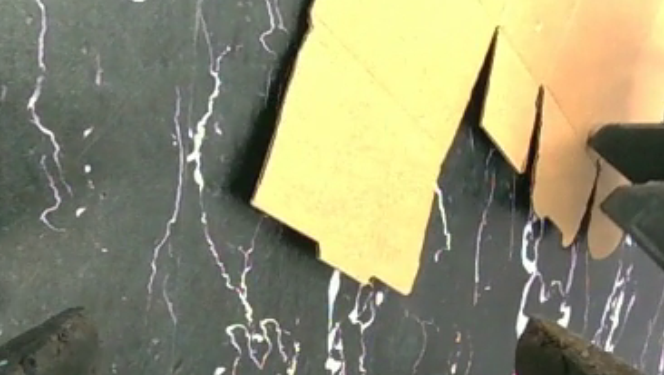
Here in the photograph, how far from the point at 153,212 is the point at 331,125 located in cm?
6.3

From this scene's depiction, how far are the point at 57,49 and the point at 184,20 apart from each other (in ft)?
0.11

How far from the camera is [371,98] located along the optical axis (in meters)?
0.23

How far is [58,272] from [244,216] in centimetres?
5.4

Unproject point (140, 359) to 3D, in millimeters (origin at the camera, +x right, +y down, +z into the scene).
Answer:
(-46, 41, 185)

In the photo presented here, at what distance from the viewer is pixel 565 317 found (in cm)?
40.5

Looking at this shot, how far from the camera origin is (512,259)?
0.34m

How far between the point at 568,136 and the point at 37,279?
260mm

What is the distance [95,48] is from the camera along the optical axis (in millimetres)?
160

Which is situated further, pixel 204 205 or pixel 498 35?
pixel 498 35

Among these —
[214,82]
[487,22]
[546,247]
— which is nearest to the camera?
[214,82]

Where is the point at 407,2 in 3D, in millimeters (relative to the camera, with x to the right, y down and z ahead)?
(22, -55, 240)

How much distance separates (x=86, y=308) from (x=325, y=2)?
10.0 cm

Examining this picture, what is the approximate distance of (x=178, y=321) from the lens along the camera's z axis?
19.1 centimetres

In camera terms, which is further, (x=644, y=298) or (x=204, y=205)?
(x=644, y=298)

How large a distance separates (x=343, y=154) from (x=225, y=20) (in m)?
0.06

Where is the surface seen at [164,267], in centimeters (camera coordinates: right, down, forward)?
(-4.0, 1.9, 18.4)

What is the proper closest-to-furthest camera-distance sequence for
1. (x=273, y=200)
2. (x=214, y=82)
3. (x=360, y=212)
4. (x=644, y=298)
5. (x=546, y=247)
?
(x=214, y=82) < (x=273, y=200) < (x=360, y=212) < (x=546, y=247) < (x=644, y=298)

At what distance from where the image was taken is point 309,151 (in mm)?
216

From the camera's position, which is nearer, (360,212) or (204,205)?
(204,205)

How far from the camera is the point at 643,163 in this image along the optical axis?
1.205 feet

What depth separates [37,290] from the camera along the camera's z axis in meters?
0.16

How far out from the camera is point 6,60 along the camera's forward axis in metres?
0.15
